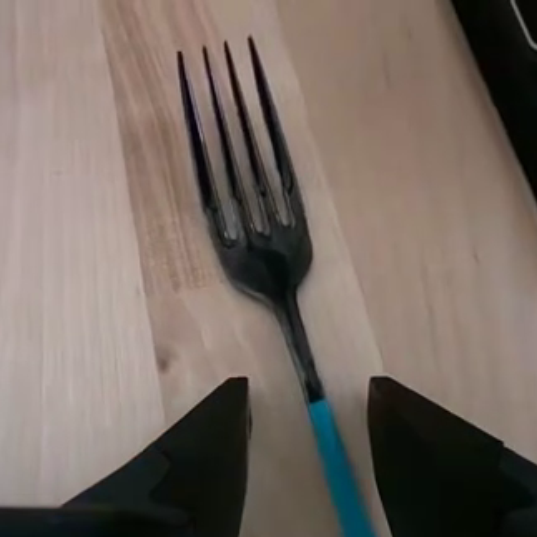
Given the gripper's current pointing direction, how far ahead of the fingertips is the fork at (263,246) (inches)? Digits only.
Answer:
0.8
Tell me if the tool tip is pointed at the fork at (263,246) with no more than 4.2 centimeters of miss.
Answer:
yes
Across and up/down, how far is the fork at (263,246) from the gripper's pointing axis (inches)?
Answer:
0.3 to the left; 1.0 up
